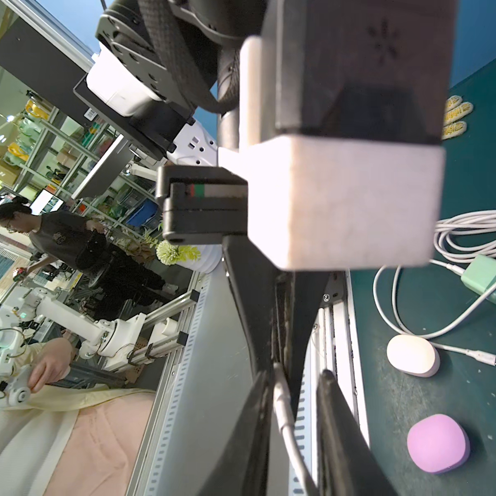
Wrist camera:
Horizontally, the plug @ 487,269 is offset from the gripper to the right.
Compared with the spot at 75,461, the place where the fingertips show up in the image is higher.
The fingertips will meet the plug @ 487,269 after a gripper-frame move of 232 mm right, 99 mm down and 220 mm forward.
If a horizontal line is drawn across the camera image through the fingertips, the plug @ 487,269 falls above it.
